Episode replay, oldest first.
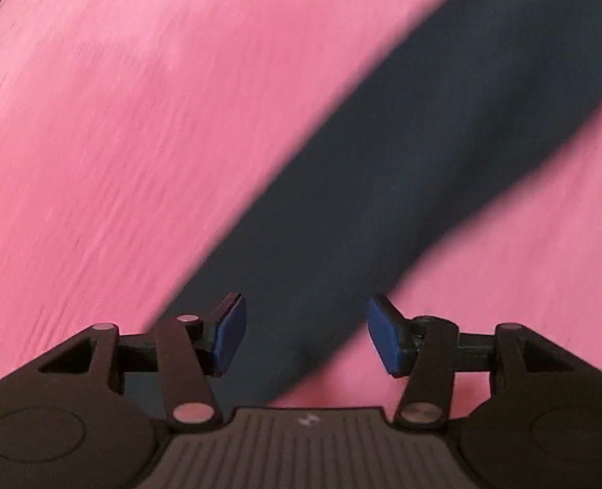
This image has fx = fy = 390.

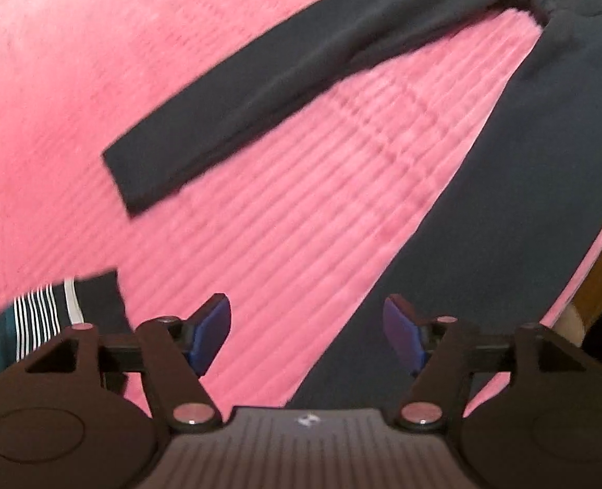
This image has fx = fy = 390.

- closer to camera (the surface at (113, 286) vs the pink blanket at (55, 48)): the surface at (113, 286)
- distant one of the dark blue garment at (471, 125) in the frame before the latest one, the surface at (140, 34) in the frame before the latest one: the surface at (140, 34) in the frame before the latest one
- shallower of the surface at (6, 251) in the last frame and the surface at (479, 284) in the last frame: the surface at (479, 284) in the last frame
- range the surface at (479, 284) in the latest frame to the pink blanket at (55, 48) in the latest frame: 28.8 inches
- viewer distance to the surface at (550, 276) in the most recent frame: 11.2 inches
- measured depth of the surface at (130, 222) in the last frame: 15.2 inches
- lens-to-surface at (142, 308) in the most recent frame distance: 13.9 inches
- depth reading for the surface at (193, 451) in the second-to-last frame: 2.2 inches
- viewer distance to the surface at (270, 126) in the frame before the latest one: 12.5 inches
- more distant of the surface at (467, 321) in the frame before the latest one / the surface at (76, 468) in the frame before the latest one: the surface at (467, 321) in the frame before the latest one
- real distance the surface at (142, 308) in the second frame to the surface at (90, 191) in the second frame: 6.6 inches
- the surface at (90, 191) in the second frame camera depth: 16.2 inches
